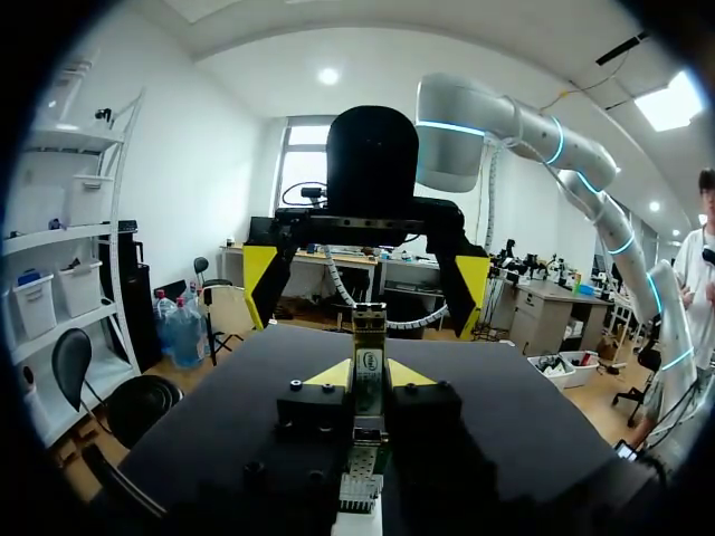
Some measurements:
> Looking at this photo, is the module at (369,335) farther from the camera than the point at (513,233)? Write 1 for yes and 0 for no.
0
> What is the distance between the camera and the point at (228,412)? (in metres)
Its depth is about 0.25 meters.
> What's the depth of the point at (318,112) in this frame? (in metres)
The depth is 2.58 meters.
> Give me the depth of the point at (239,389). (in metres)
I'd say 0.31 meters.
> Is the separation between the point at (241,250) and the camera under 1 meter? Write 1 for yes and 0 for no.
0
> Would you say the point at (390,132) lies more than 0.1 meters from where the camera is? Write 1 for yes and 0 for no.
1
